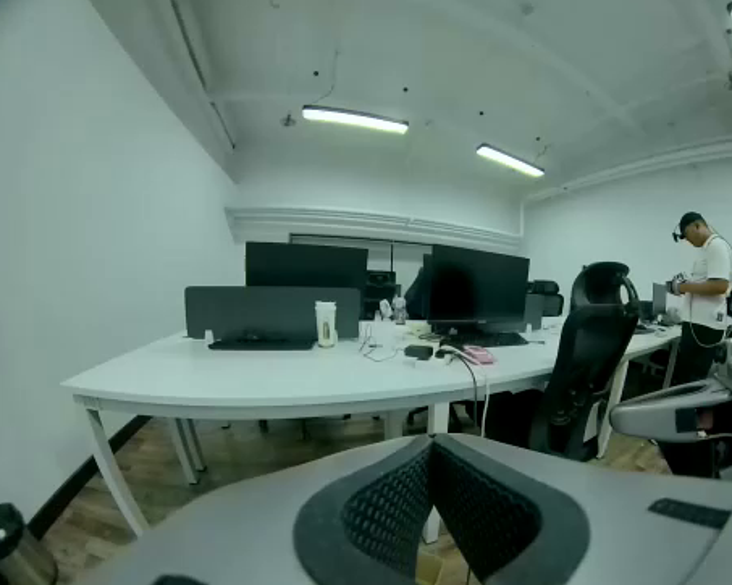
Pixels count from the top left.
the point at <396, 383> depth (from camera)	25.7 in
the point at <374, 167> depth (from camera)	147.1 in
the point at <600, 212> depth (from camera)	101.1 in
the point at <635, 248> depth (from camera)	78.7 in
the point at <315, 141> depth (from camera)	141.1 in
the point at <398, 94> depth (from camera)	104.9 in
